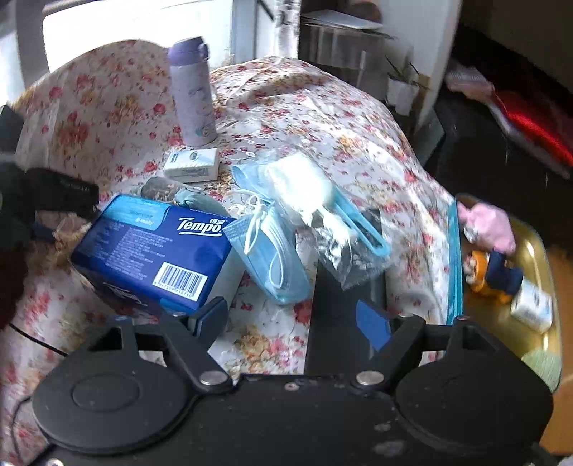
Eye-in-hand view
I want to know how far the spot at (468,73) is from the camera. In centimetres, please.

~88 centimetres

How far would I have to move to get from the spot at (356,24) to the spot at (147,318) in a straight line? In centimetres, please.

~95 centimetres

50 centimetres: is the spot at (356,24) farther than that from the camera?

yes

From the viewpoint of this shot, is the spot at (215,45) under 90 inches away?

yes

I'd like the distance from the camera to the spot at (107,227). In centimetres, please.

~20 centimetres

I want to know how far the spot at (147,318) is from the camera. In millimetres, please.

~210 millimetres

